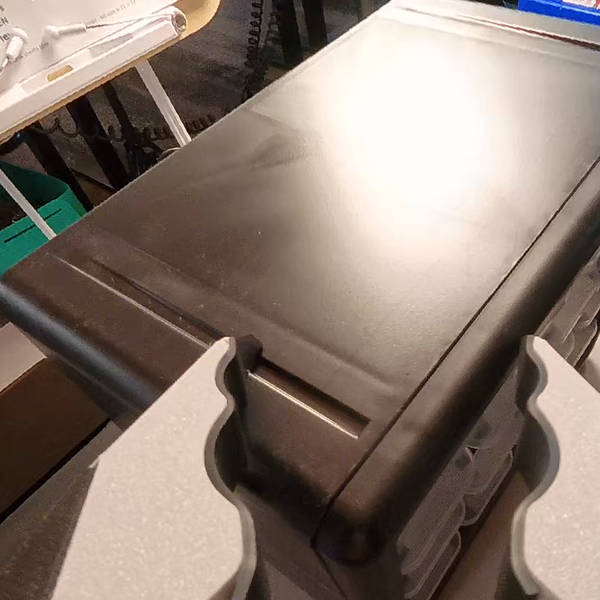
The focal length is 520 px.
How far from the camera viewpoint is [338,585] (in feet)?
0.462

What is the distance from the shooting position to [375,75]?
0.810 feet

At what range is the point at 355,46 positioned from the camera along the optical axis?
269 millimetres

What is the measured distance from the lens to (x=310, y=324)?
6.11 inches

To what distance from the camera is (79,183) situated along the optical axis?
229.3 centimetres

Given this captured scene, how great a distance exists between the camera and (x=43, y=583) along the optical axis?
0.234 feet

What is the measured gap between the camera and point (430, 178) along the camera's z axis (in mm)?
192

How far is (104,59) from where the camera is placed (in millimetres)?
436

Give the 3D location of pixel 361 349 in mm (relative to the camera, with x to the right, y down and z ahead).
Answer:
(19, 15, 145)

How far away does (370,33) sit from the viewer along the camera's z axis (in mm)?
276

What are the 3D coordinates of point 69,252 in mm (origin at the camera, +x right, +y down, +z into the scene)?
(-76, -12, 200)
